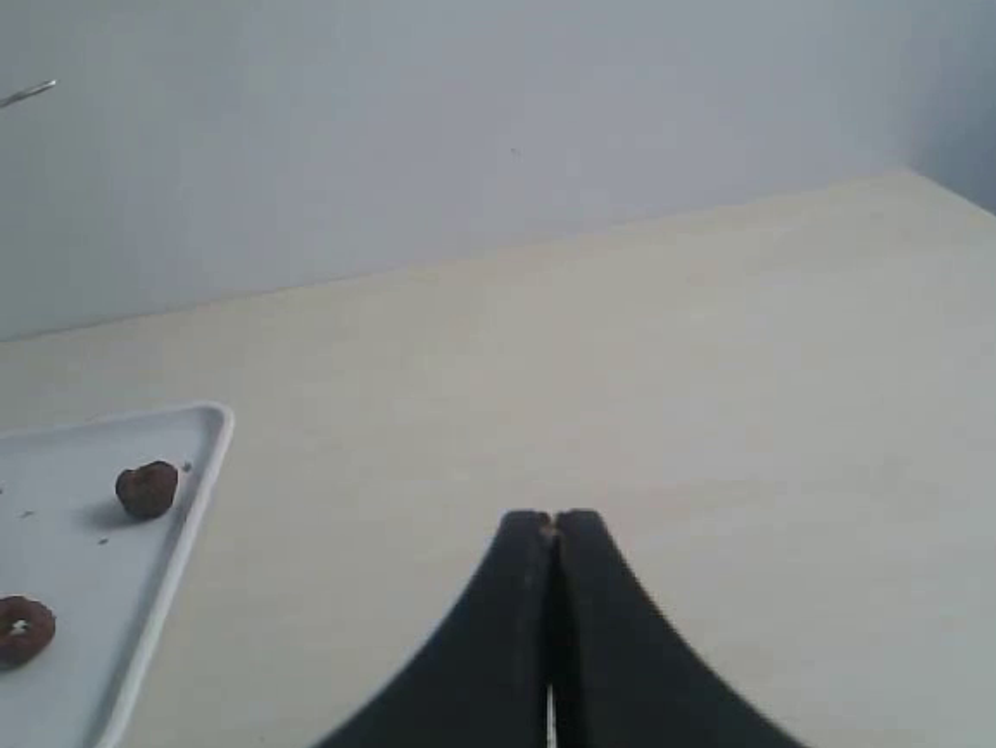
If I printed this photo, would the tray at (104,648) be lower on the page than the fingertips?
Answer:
Yes
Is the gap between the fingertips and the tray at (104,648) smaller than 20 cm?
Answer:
No
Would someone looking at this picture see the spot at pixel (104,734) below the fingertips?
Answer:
Yes
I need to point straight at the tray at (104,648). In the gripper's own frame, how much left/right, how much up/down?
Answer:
Left: 18.9 cm, down: 18.4 cm
